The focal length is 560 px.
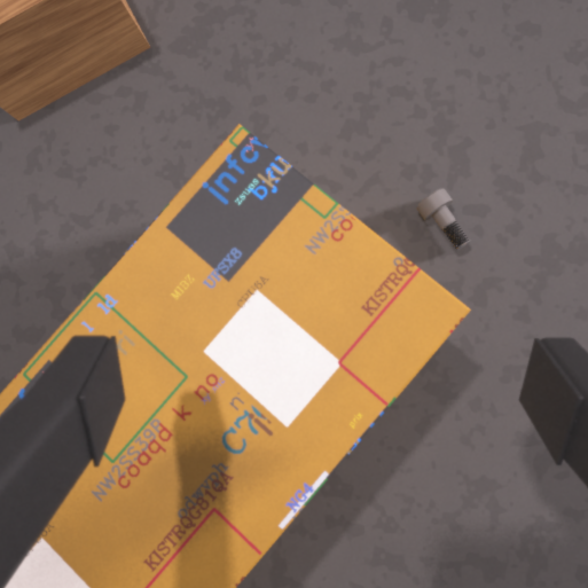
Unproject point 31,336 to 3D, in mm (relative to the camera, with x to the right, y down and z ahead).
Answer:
(-129, 21, 277)

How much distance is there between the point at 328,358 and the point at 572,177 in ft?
0.528

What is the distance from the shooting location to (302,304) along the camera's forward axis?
183 millimetres

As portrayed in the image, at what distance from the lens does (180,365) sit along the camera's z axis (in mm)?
184

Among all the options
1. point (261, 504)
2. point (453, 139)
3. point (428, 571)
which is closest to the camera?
point (261, 504)

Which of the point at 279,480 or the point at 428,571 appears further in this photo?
the point at 428,571

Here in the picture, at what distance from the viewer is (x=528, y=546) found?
0.776ft

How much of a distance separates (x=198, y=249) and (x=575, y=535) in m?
0.198

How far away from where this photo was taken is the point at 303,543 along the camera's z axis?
24.7 centimetres

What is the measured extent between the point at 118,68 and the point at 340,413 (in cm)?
22.1

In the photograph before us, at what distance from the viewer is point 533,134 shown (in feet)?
0.863

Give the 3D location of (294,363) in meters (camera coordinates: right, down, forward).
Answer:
(0.000, 0.023, 0.180)

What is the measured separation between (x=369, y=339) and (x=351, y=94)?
0.150 m

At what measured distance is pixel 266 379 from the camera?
180 millimetres

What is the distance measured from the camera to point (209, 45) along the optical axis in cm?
28.9

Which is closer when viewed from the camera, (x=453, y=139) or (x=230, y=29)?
(x=453, y=139)

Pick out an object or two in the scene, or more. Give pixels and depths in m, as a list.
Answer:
- bolt (443,217): 0.251 m
- box (224,389): 0.182 m
- block (52,38): 0.258 m

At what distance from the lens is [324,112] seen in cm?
27.7
